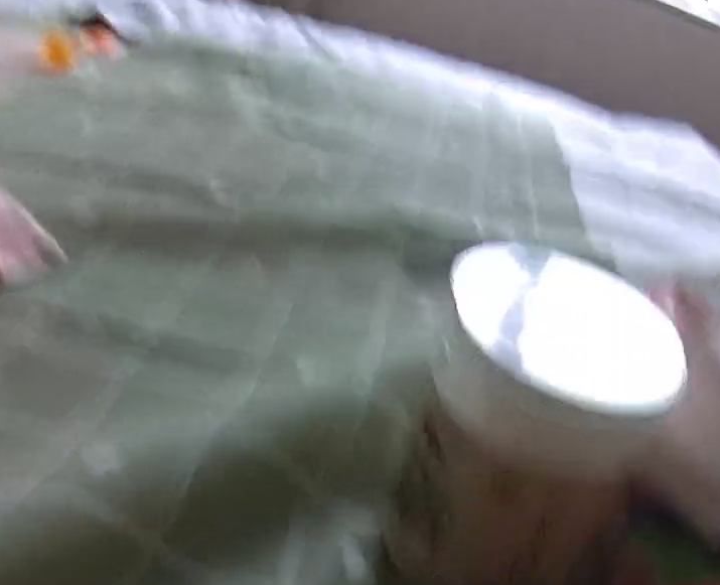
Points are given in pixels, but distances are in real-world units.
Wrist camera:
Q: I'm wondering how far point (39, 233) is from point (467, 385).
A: Roughly 10.5 inches in a straight line.
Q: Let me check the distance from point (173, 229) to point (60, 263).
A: Roughly 2.9 inches in a straight line.
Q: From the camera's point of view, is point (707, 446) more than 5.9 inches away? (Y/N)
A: Y.
